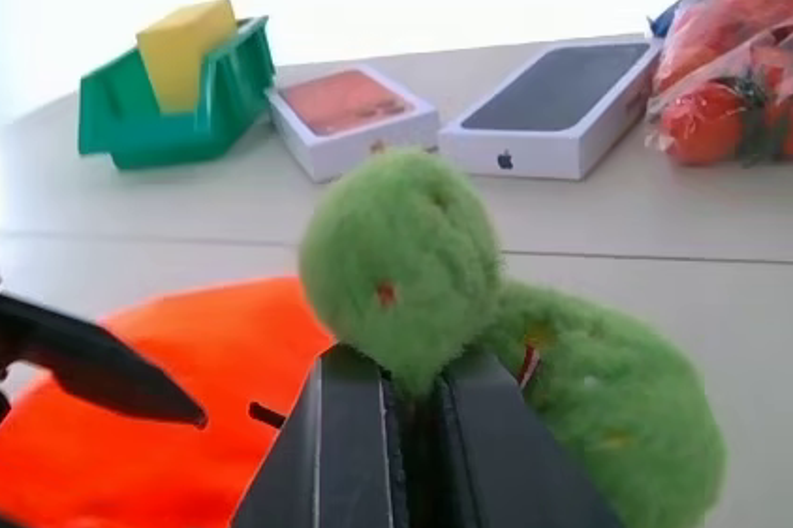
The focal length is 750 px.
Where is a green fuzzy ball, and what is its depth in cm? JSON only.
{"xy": [466, 295], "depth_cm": 8.5}
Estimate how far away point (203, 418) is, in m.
0.20
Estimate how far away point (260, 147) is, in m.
0.59
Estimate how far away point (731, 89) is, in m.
0.38
